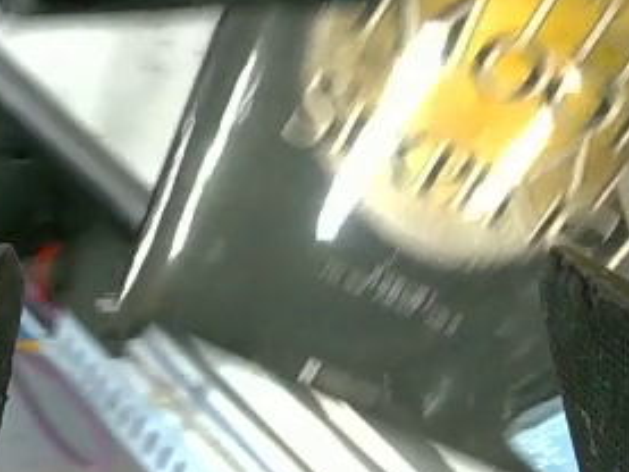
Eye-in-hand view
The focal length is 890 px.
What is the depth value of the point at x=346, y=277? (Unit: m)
0.249 m

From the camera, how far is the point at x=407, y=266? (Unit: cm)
24.3 cm

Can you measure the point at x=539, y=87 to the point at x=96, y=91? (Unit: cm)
28.8 cm

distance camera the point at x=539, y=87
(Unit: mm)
202 mm

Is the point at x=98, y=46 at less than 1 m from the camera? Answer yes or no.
yes

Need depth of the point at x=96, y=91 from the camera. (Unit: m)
0.438 m

